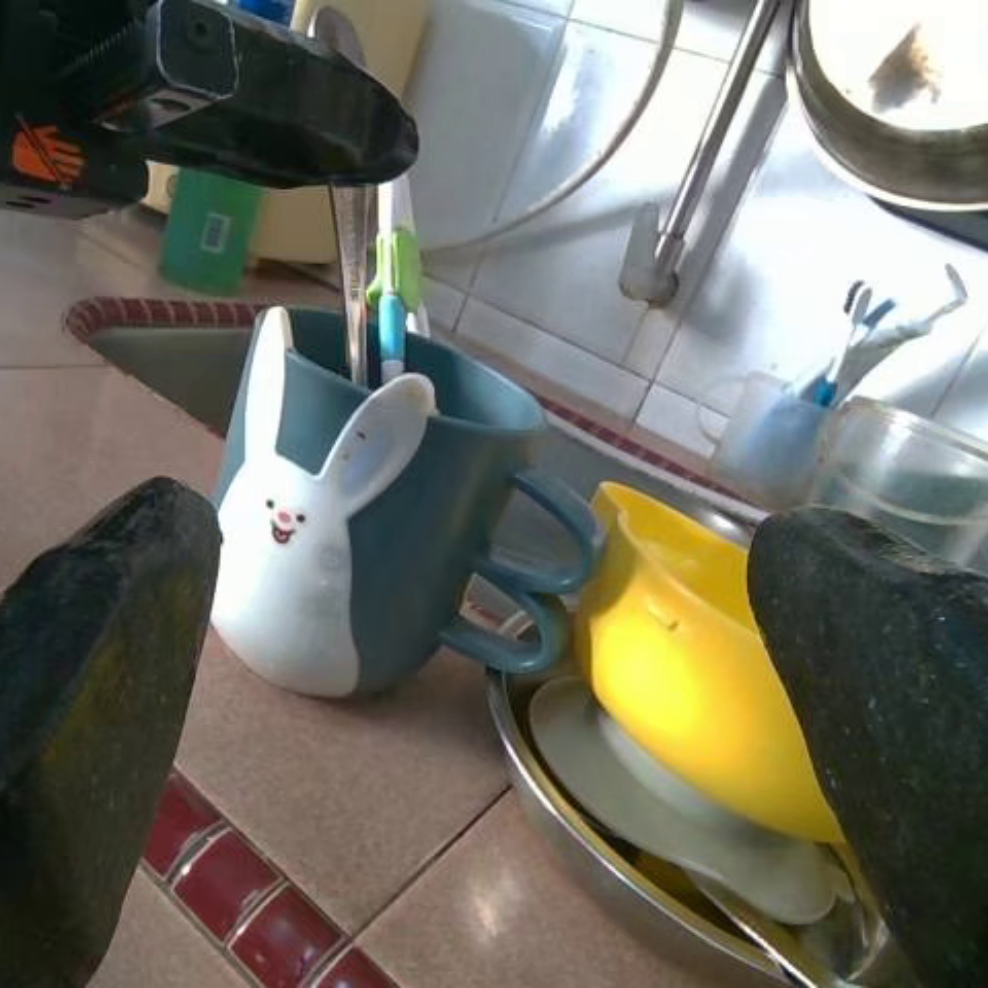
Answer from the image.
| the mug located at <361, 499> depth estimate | 19.9 cm. |
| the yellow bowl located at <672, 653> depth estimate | 20.0 cm. |
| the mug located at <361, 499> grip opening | 10.2 cm. |
